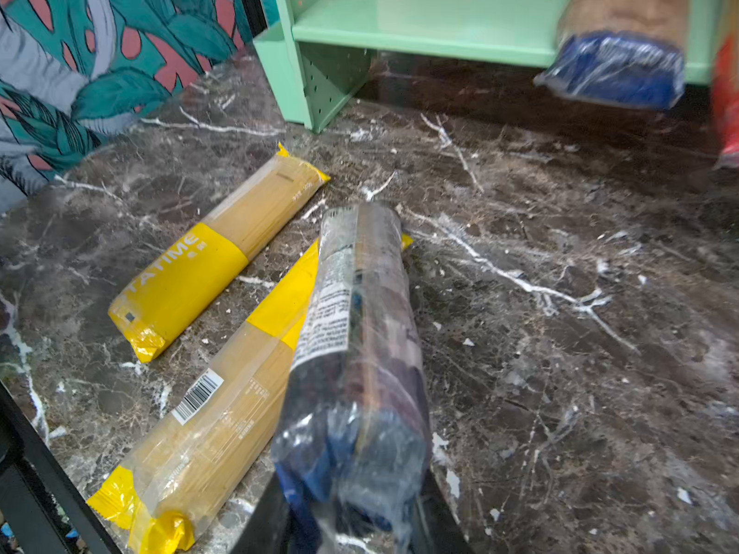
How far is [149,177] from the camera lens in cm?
43.5

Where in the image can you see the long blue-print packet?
[359,307]

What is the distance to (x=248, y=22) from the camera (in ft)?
2.367

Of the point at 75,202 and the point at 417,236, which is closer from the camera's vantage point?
the point at 417,236

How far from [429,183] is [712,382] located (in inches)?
11.17

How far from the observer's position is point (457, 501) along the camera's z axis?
206mm

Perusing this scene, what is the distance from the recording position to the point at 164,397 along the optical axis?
0.841ft

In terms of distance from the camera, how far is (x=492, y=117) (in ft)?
1.442

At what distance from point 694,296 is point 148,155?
0.672 m

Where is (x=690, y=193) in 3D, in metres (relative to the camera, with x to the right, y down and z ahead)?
(0.322, -0.079, 0.340)

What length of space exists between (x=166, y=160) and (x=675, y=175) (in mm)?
643

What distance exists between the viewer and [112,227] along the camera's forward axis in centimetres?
38.3

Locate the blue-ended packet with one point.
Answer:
(354, 383)

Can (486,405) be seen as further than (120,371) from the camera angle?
No

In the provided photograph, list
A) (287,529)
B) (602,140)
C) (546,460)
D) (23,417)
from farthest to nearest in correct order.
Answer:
(602,140) > (23,417) > (546,460) > (287,529)

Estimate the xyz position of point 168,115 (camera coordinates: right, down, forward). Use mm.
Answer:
(-357, -267, 533)

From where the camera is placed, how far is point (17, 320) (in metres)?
0.314

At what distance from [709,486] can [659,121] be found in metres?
0.383

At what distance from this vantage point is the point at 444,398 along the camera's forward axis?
244 millimetres
